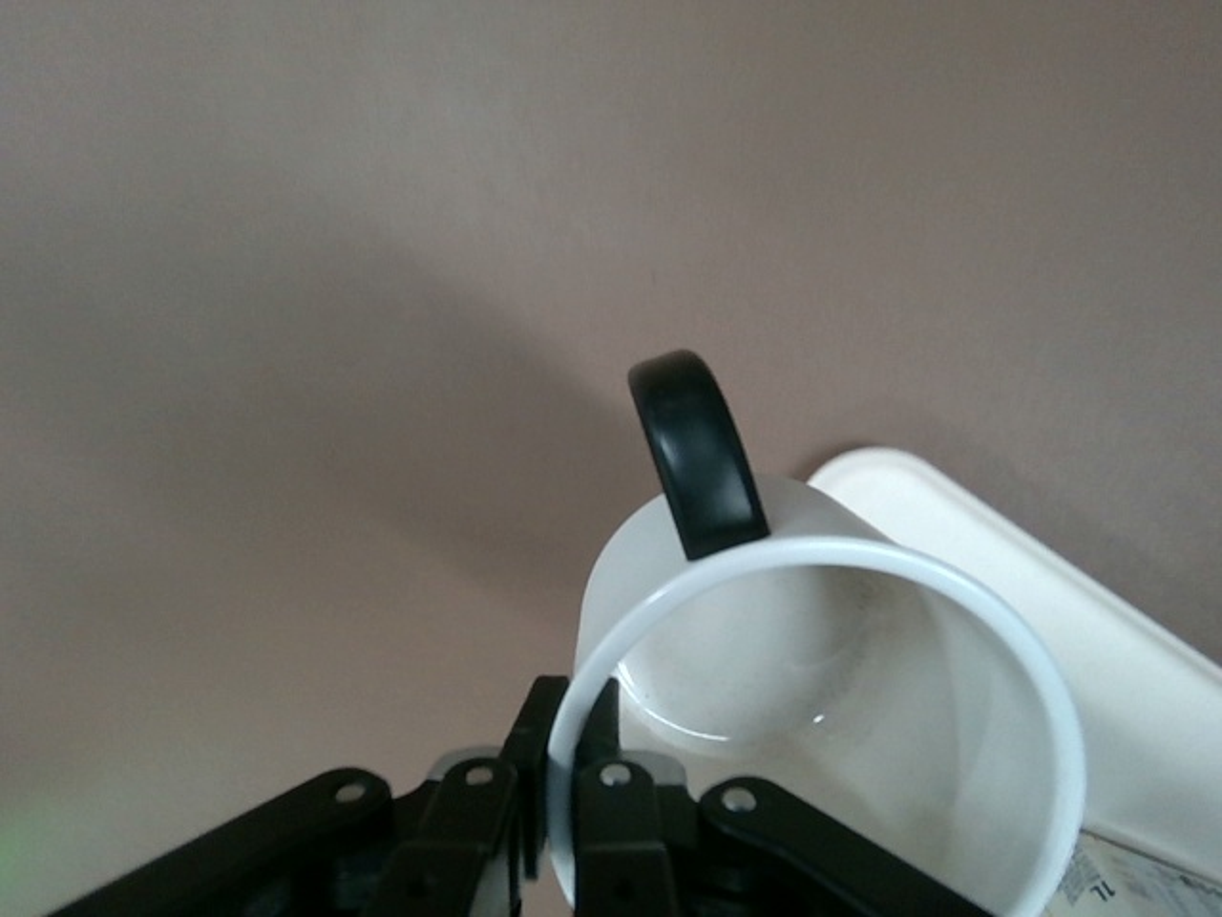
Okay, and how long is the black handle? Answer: 3.7 cm.
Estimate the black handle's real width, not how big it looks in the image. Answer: 1.5 cm.
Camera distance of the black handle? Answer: 12.9 cm.
